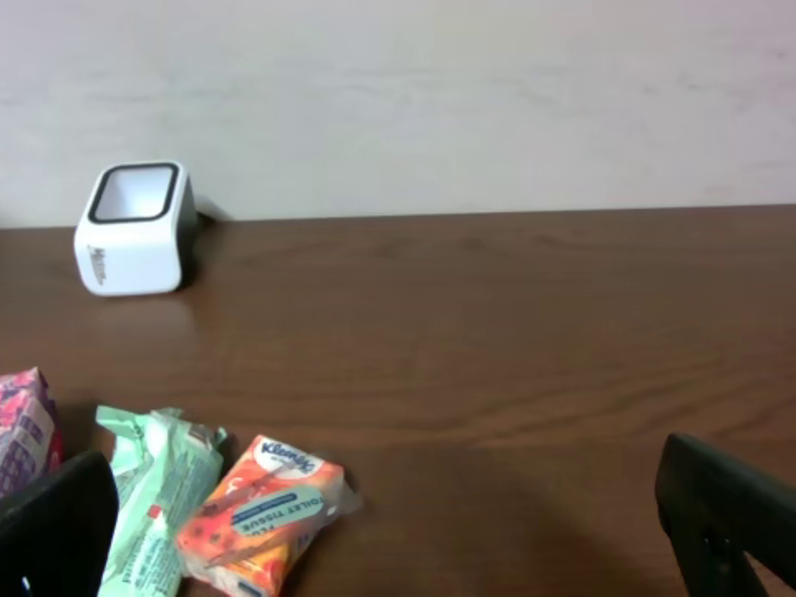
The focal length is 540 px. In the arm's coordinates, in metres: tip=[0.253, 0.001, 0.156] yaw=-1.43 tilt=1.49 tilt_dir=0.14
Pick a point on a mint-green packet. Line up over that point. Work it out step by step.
Mint-green packet: pixel (168, 458)
Spot straight below the gripper: below the image
Gap right in the image ~ -0.109 m
Gap up in the image ~ 0.129 m
Image right, in the arm's axes = (cos(yaw), sin(yaw)) = (cos(-1.43), sin(-1.43)) = (0.140, -0.990)
Image up, in the arm's axes = (-sin(yaw), cos(yaw)) = (0.990, 0.140)
Move = gap right * image right + gap up * image up = -0.109 * (0.140, -0.990) + 0.129 * (0.990, 0.140) = (0.112, 0.126) m
Goal = tip + move = (0.253, 0.001) + (0.112, 0.126) = (0.365, 0.127) m
Distance to move = sqrt(0.112**2 + 0.126**2) = 0.169 m
Already lined up (within 0.02 m)? 0.169 >= 0.02, so no
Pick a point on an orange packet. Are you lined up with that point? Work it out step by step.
Orange packet: pixel (282, 495)
Spot straight below the gripper: below the image
Gap right in the image ~ -0.048 m
Gap up in the image ~ 0.107 m
Image right, in the arm's axes = (cos(yaw), sin(yaw)) = (cos(-1.43), sin(-1.43)) = (0.140, -0.990)
Image up, in the arm's axes = (-sin(yaw), cos(yaw)) = (0.990, 0.140)
Move = gap right * image right + gap up * image up = -0.048 * (0.140, -0.990) + 0.107 * (0.990, 0.140) = (0.099, 0.062) m
Goal = tip + move = (0.253, 0.001) + (0.099, 0.062) = (0.352, 0.063) m
Distance to move = sqrt(0.099**2 + 0.062**2) = 0.117 m
Lined up (within 0.02 m)? 0.117 >= 0.02, so no
